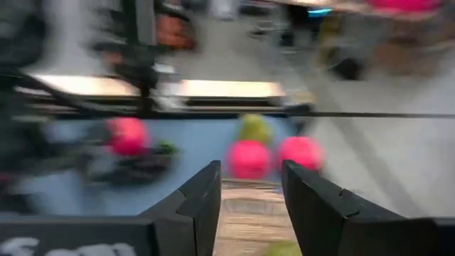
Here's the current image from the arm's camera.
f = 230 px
Question: Identify whether the red round fruit at (129, 128) is left or right of the gripper in the image.
Answer: Left.

Question: From the camera, how far is the red ball at (249, 157) (meters)?
Answer: About 0.406 m.

Question: Moving forward 0.2 m along where it's aimed, does the hand stay short of the red round fruit at (129, 128)? Return a boolean.
Answer: True

